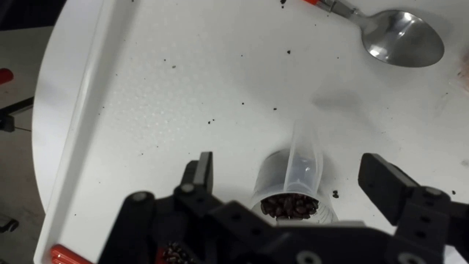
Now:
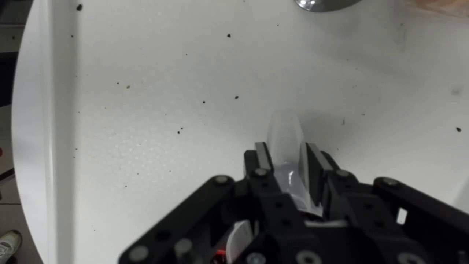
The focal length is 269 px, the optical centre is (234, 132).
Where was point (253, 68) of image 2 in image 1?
[300, 88]
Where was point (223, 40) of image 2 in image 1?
[281, 54]
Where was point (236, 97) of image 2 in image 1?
[274, 109]
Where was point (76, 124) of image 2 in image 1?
[111, 85]
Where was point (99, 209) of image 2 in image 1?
[110, 166]
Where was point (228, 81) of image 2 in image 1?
[272, 93]
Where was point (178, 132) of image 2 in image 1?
[209, 122]
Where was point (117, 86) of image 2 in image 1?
[163, 63]
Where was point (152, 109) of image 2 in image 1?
[191, 94]
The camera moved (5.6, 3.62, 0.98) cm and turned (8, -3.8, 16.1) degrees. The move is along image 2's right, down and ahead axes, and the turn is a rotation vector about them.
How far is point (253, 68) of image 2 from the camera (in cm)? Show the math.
In image 1: (300, 88)
Lens distortion: small
Without the rotation = (300, 88) rotated by (-8, 3.8, -16.1) degrees = (308, 106)
Parallax in x = 308 - 253 = 55 px
Pixels from centre = 308 - 234 = 74 px
Depth = (focal length · move right - pixels from centre · move ahead) / parallax = (269 · 5.6 - 74 · 0.98) / 55 = (1506.4 - 72.52) / 55 = 1433.88 / 55 = 26.1 cm
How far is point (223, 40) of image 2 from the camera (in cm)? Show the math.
In image 1: (281, 54)
Lens distortion: small
Without the rotation = (281, 54) rotated by (-8, 3.8, -16.1) degrees = (280, 80)
Parallax in x = 280 - 223 = 57 px
Pixels from centre = 280 - 234 = 46 px
Depth = (focal length · move right - pixels from centre · move ahead) / parallax = (269 · 5.6 - 46 · 0.98) / 57 = (1506.4 - 45.08) / 57 = 1461.32 / 57 = 25.6 cm
